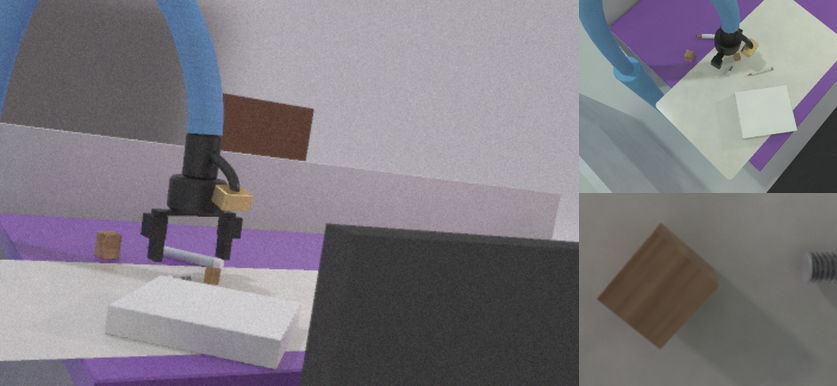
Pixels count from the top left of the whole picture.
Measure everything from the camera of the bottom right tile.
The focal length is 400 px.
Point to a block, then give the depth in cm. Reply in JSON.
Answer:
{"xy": [660, 287], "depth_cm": 9.0}

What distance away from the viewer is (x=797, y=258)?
10.8 cm

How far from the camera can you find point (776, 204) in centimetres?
10.4

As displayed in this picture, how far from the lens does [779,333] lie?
11.3cm

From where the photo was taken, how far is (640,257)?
0.290 feet

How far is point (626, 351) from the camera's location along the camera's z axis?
0.370 ft
